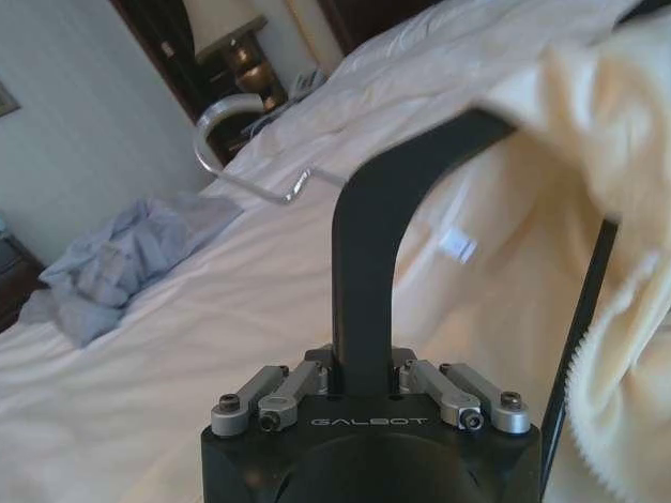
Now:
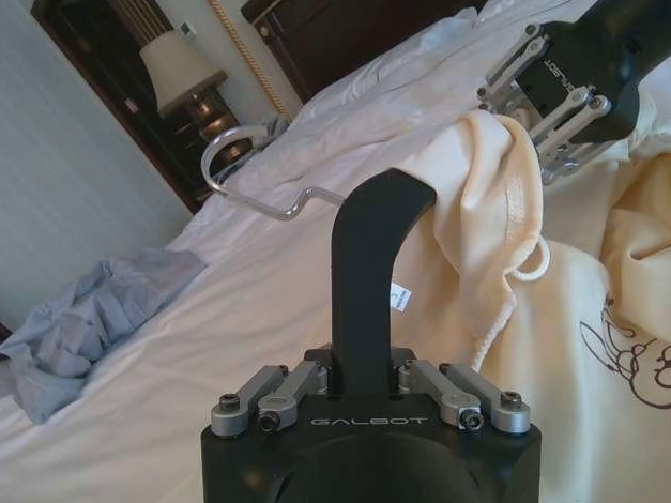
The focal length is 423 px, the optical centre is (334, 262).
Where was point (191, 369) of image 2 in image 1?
[231, 306]
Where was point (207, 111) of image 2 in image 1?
[244, 59]
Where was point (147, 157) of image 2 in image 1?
[180, 104]
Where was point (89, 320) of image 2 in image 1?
[128, 254]
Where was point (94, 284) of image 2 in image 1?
[131, 221]
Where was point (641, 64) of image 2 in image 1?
out of view
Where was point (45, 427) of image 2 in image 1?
[85, 352]
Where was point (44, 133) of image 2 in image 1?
[81, 72]
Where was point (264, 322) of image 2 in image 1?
[307, 266]
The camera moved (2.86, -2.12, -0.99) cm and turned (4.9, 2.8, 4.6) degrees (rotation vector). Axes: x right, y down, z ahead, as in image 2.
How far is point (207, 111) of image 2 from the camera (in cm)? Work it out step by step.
Match in image 1: (244, 59)
Lens distortion: small
Corrected for the turn = (244, 59) rotated by (-4.9, -2.8, -4.6) degrees = (211, 108)
Shift in x = 211 − 207 = 4 px, too small to triangulate
Estimated depth ≈ 232.6 cm
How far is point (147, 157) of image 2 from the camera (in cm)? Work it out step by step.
Match in image 1: (180, 104)
Lens distortion: small
Corrected for the turn = (180, 104) rotated by (-4.9, -2.8, -4.6) degrees = (150, 155)
Shift in x = 150 − 147 = 3 px, too small to triangulate
Estimated depth ≈ 334.6 cm
